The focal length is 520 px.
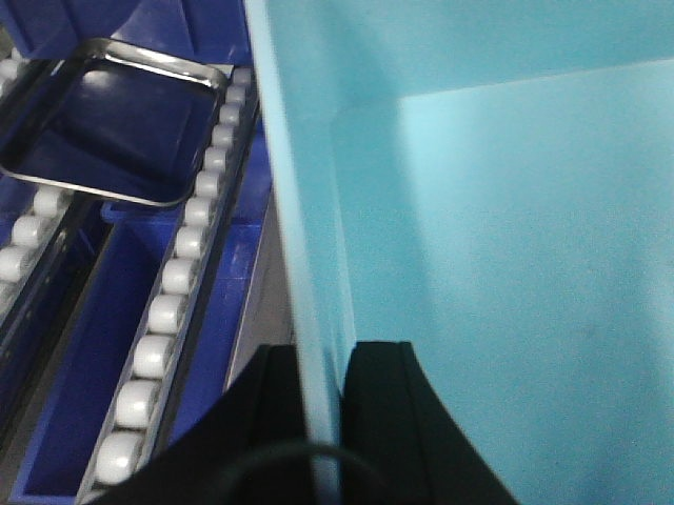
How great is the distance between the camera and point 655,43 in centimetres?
20.2

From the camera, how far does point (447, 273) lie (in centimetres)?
19.5

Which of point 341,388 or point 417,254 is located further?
point 417,254

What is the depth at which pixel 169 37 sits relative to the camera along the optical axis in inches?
21.87

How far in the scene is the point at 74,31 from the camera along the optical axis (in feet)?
1.820

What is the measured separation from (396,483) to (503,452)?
0.436 feet

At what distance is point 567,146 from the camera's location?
7.95 inches

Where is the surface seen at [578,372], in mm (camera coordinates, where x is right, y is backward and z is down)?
(92, -189, 52)

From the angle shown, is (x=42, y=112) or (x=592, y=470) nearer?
(x=592, y=470)

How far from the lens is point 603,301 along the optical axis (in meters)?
0.193

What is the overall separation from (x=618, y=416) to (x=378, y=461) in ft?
0.499

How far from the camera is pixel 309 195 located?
0.418ft

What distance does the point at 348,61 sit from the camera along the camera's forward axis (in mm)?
198

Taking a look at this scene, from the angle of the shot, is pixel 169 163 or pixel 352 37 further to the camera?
pixel 169 163

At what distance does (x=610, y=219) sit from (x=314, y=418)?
0.523ft

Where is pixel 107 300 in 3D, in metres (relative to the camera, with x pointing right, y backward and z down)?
(-0.377, -0.931, 0.127)

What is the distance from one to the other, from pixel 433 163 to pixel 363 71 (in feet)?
0.146

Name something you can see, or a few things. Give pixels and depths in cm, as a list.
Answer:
- steel tray [104, 137]: 57.0 cm
